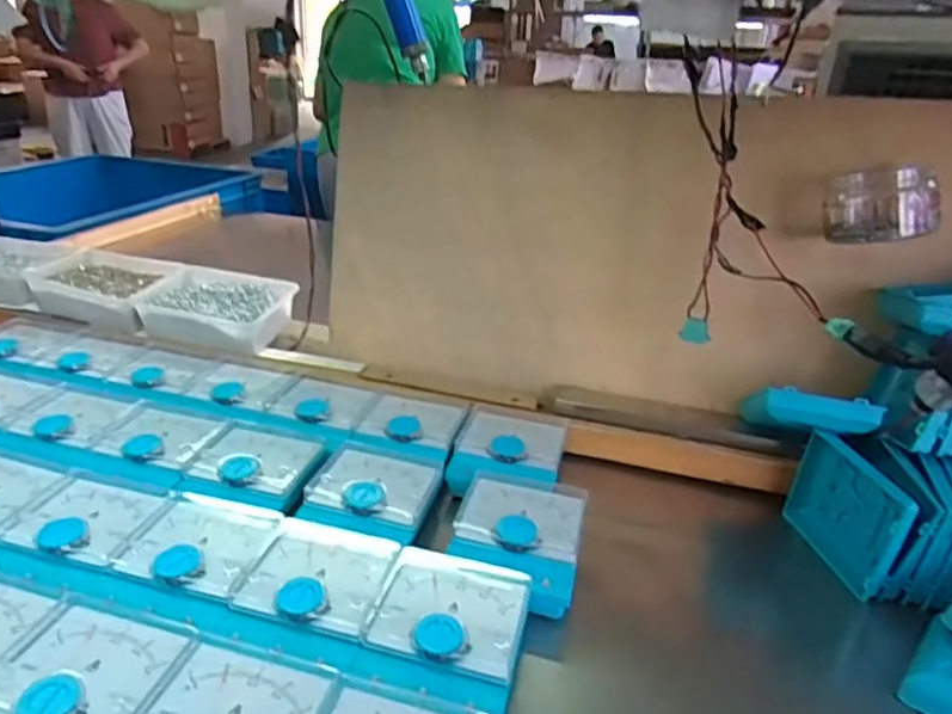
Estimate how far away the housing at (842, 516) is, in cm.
56.0
